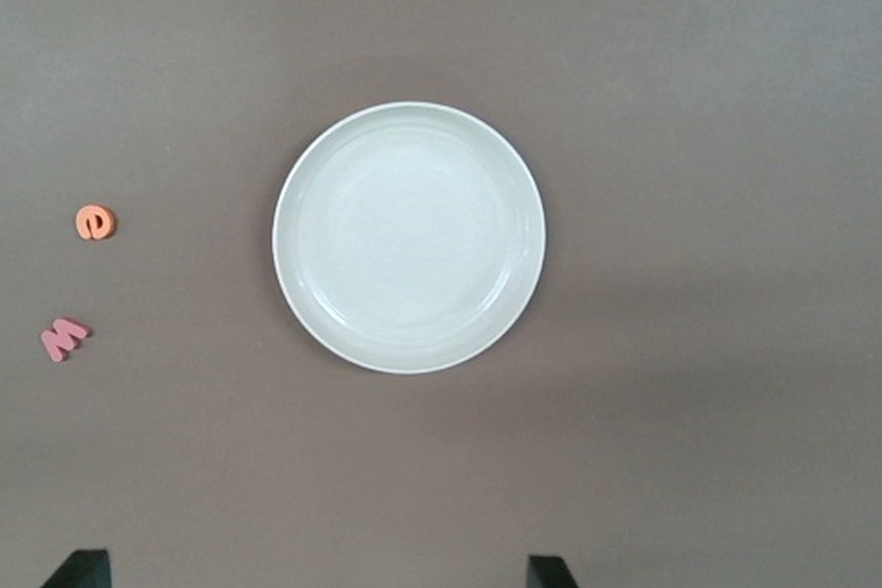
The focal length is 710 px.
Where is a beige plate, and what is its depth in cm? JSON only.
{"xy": [408, 234], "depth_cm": 53.3}
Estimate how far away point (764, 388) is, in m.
0.570
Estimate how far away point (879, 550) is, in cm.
60.3
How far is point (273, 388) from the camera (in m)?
0.561
